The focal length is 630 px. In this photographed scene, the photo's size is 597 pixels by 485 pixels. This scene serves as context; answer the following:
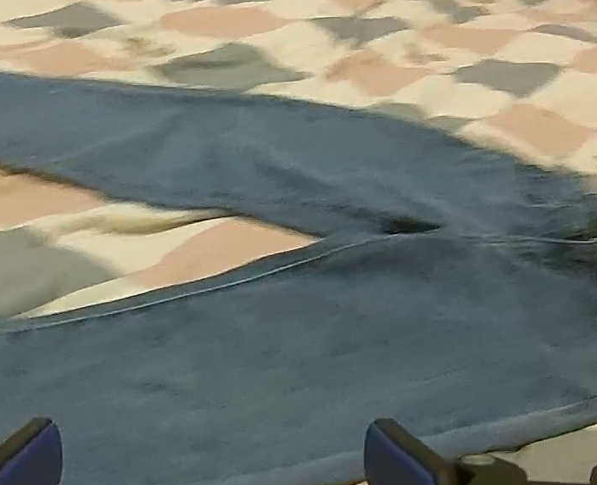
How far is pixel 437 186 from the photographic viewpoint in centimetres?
74.8

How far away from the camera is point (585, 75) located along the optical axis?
39.15 inches

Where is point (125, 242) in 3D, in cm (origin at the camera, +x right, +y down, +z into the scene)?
(-16.9, 0.0, 60.8)

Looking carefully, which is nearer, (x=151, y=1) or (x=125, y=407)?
(x=125, y=407)

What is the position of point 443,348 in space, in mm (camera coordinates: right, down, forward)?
(132, 94, 562)

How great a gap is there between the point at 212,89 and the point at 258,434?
1.646 ft

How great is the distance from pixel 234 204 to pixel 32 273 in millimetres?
226

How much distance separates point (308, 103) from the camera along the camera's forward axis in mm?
827

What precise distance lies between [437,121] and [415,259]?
0.325m

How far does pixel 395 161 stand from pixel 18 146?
0.450m

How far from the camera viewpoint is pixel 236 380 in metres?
0.508

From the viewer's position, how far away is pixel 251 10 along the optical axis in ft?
3.240

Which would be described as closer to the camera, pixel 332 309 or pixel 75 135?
pixel 332 309

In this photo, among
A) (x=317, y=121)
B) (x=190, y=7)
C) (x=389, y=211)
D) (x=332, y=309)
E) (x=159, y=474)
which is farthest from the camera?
(x=190, y=7)

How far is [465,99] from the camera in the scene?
3.028ft

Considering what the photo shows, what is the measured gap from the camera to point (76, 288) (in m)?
0.550

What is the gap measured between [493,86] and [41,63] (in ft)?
2.251

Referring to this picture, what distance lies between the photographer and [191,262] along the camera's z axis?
1.988ft

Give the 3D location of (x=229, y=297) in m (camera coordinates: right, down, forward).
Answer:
(-0.060, 0.048, 0.554)

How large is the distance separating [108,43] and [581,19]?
100.6cm

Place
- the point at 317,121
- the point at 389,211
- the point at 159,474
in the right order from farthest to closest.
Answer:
the point at 317,121 → the point at 389,211 → the point at 159,474

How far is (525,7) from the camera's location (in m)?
1.259

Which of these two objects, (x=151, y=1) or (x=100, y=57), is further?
(x=151, y=1)
